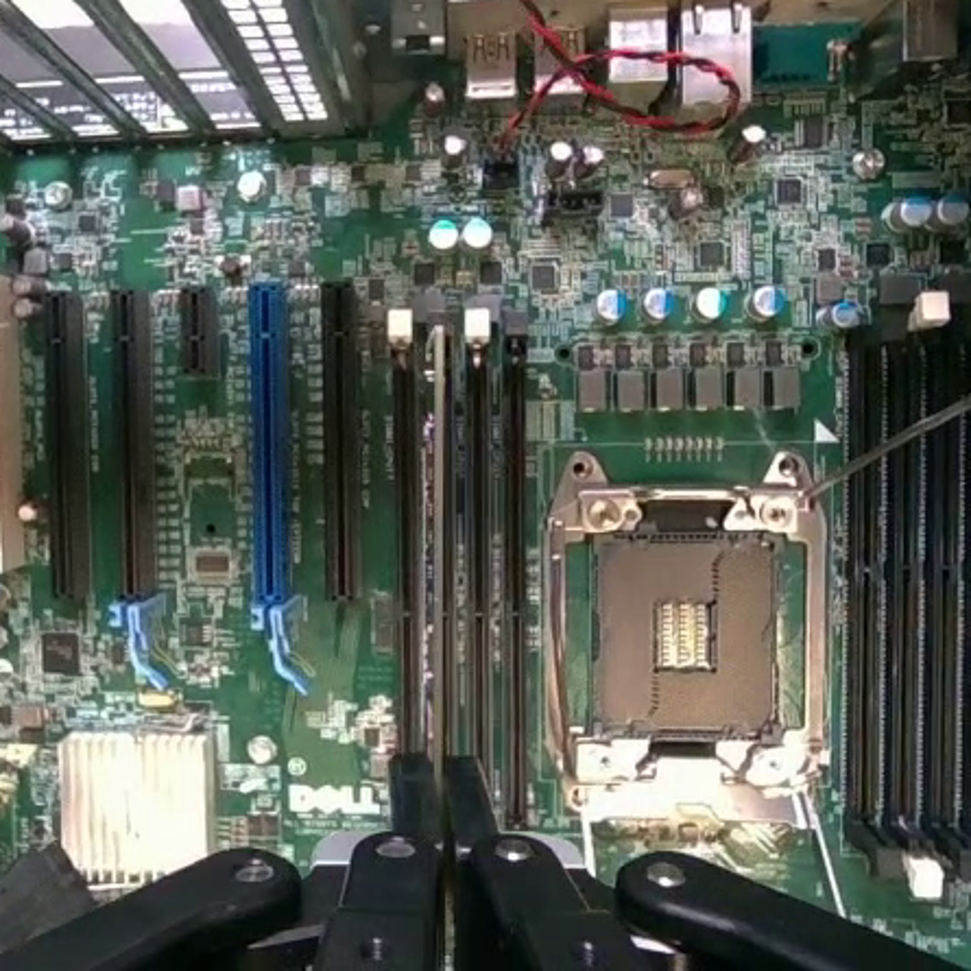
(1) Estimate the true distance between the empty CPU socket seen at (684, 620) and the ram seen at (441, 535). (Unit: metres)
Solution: 0.072 m
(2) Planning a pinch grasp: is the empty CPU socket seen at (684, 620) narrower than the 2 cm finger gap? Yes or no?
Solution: no
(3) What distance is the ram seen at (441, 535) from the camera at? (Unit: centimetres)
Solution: 24.4 cm
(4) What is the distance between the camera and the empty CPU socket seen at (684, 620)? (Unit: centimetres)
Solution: 24.1 cm
